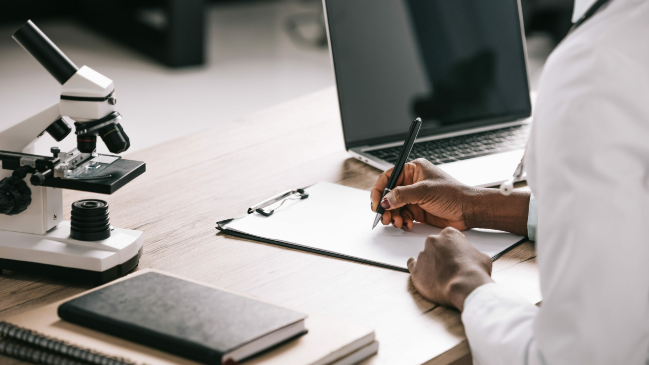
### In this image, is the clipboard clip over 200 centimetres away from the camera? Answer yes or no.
no

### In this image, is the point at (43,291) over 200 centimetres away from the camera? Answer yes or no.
no

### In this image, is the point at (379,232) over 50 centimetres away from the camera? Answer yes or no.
yes

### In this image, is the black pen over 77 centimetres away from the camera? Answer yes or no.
yes

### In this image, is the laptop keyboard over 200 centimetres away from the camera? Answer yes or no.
no

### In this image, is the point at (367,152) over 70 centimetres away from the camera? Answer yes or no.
yes

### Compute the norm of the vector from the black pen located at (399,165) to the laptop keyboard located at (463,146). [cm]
22.8 centimetres

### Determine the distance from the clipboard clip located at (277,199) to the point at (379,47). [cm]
29.1 centimetres

